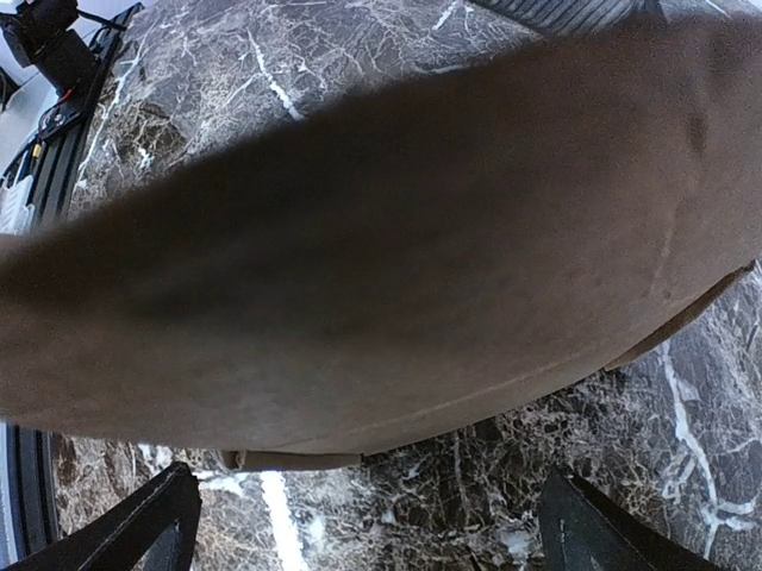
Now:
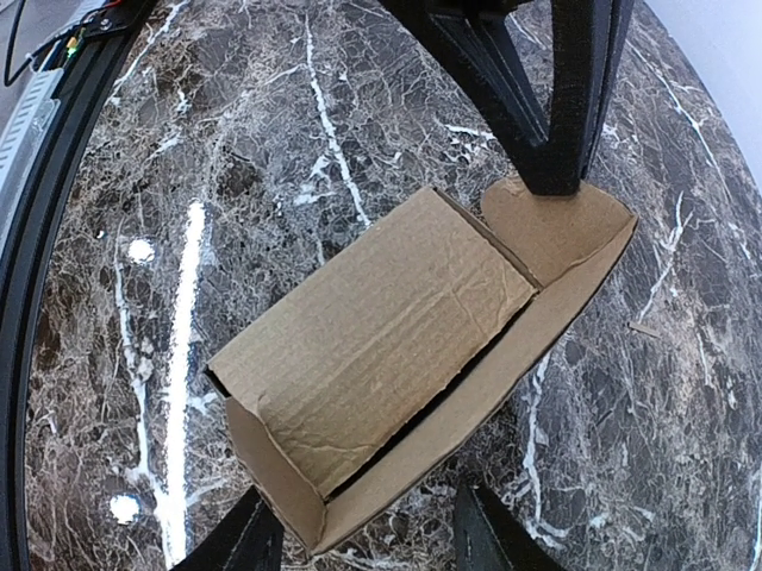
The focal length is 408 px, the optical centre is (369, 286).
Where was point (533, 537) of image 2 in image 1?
[715, 526]
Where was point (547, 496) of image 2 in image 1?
[717, 467]
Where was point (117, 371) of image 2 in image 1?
[135, 468]
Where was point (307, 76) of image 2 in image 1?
[265, 82]
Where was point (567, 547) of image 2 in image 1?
[758, 523]
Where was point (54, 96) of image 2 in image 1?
[28, 203]
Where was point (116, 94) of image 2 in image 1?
[82, 177]
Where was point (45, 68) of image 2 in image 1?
[18, 181]
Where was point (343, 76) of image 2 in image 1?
[302, 67]
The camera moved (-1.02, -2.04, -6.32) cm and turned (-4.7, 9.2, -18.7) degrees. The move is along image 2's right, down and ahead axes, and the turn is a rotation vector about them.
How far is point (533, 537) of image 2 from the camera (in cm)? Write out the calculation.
Same point in image 1: (715, 526)
Lens distortion: too large to triangulate
Estimated depth ~ 19.9 cm
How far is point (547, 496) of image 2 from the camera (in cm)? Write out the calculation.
Same point in image 1: (717, 467)
Lens distortion: too large to triangulate
Estimated depth ~ 20.9 cm
